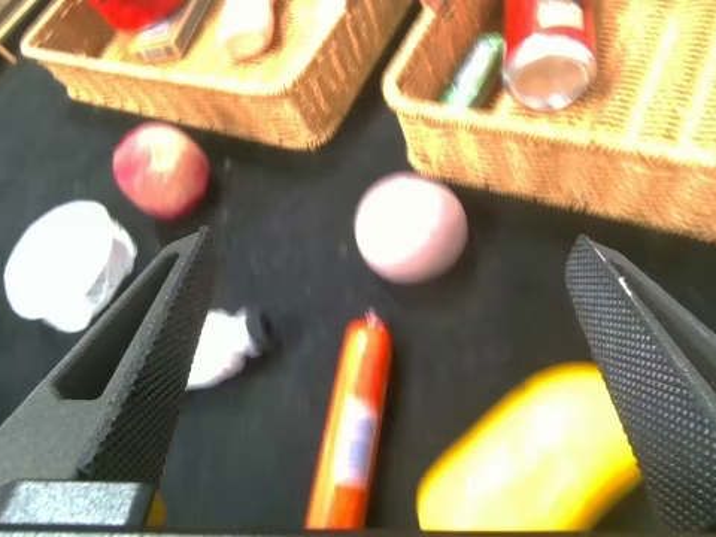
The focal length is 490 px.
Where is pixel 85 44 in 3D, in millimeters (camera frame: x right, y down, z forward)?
(-319, -263, 563)

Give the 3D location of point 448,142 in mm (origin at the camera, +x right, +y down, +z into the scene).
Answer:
(57, -79, 306)

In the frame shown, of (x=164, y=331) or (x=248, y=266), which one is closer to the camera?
(x=164, y=331)

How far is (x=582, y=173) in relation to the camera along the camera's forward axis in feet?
0.90

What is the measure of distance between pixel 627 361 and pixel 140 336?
0.310 feet

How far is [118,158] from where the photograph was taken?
0.38 meters

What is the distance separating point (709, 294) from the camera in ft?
0.84

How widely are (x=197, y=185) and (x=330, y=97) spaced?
0.13 m

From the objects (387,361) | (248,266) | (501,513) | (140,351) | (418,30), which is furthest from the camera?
(248,266)

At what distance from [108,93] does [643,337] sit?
55.6cm

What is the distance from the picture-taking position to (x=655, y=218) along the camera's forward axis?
275mm

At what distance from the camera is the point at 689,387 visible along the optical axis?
7.7 centimetres

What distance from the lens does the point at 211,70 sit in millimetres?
502

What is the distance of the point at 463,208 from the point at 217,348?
0.19 m

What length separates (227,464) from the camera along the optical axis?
30.3 cm

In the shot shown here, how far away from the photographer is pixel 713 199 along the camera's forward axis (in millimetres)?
240

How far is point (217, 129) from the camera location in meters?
0.44

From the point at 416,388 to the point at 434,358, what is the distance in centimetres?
2.1

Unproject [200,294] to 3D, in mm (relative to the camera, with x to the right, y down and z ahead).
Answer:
(-37, 6, 113)

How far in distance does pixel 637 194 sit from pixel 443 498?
19.1 cm

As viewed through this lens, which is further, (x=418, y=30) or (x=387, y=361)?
(x=418, y=30)

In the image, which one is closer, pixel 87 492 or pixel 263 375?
pixel 87 492

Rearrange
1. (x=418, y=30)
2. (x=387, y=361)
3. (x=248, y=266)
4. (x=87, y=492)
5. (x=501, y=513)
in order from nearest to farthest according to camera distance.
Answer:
(x=87, y=492) → (x=501, y=513) → (x=387, y=361) → (x=418, y=30) → (x=248, y=266)
